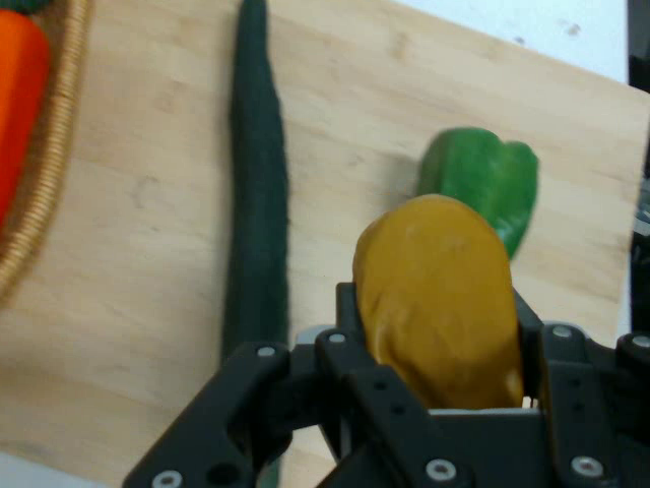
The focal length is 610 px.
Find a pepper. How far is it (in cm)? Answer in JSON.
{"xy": [488, 182], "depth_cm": 34.1}
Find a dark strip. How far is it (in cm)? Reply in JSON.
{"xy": [256, 202], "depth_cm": 34.8}
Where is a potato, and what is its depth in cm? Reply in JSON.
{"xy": [439, 295], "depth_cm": 16.7}
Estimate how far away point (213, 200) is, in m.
0.378
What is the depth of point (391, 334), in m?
0.162
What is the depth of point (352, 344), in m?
0.142
